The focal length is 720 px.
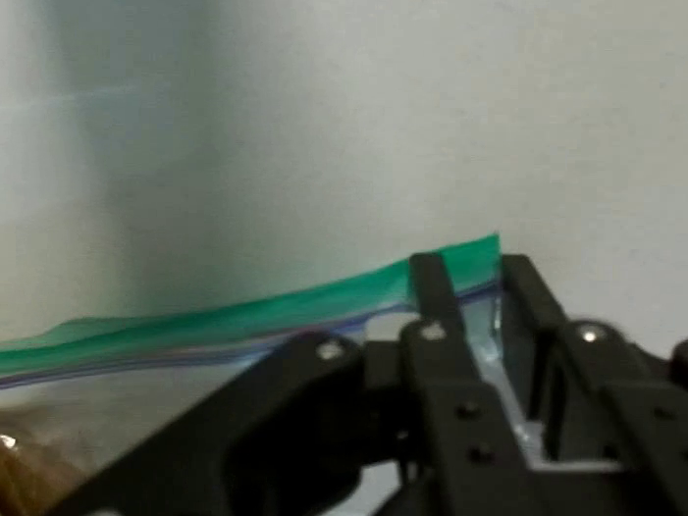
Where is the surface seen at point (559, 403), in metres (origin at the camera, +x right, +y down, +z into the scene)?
(0.038, 0.025, 0.128)

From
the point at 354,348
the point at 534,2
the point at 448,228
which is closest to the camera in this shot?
the point at 354,348

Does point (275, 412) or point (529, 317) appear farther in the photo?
point (529, 317)

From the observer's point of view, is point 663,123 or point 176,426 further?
point 663,123

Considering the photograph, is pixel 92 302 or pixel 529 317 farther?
pixel 92 302

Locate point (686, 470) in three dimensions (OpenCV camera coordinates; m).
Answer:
(0.041, 0.025, 0.088)

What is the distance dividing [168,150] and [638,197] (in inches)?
4.76

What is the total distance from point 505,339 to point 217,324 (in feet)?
0.284

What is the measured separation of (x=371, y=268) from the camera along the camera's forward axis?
7.47 inches

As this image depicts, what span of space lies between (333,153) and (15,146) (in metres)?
0.100

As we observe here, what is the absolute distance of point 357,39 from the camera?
0.561 feet

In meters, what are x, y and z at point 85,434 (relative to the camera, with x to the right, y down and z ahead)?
(-0.083, 0.057, 0.233)

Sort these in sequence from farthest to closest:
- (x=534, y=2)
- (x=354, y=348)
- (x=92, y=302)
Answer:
(x=92, y=302), (x=534, y=2), (x=354, y=348)

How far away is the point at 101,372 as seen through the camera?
0.727ft

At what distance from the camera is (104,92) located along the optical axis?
0.645 ft

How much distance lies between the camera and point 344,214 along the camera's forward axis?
187 mm

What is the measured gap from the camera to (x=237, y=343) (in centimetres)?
20.5

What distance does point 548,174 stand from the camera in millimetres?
168

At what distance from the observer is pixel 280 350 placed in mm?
122

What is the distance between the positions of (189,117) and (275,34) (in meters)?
0.033

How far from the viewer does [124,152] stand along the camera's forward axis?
0.660ft

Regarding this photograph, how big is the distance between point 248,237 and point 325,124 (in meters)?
0.040

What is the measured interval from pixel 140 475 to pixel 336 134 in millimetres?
109
